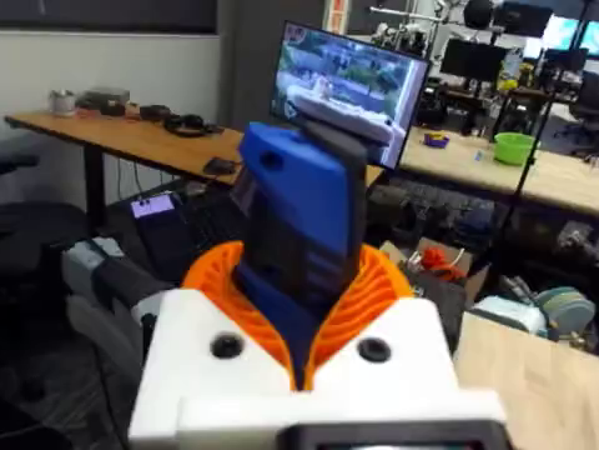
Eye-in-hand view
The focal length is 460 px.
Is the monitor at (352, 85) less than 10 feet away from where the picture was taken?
yes
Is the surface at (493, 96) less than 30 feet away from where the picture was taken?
yes
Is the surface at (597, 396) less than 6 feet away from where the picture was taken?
yes
